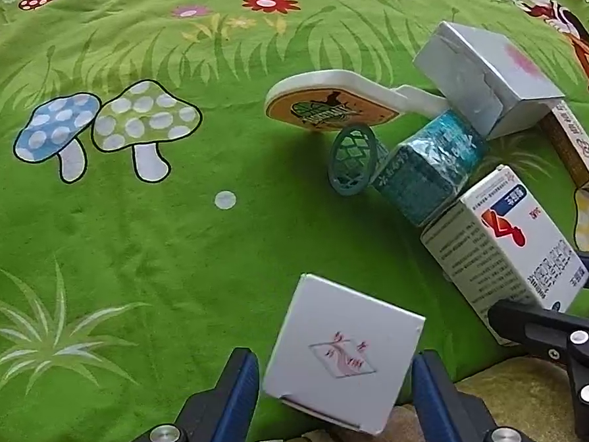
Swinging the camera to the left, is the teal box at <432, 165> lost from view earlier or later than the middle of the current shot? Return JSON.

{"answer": "earlier"}

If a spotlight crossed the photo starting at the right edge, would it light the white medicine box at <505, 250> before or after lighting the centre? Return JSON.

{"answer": "before"}

